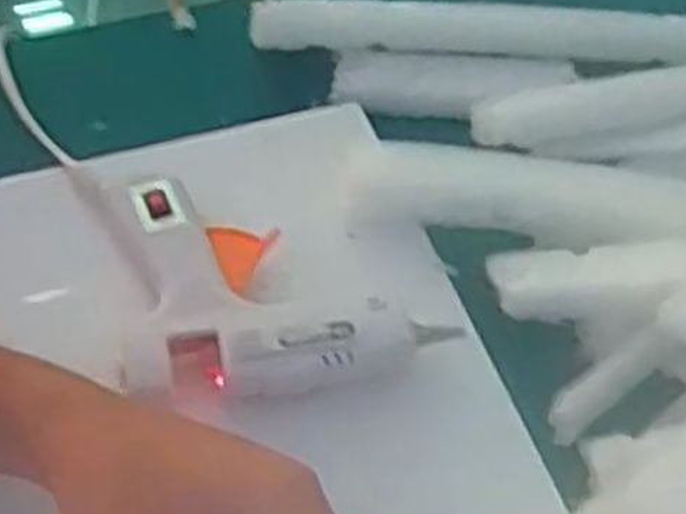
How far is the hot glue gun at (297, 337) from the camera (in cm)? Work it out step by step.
Endpoints: (71, 171), (417, 352)
Actual size ≈ 16.5 cm
Size in pixels = √((417 − 71)² + (352 − 171)²) = 390 px
Focal length ≈ 1110 px
Distance = focal length × actual size ÷ size in pixels = 1110 × 16.5 ÷ 390 = 47.0 cm
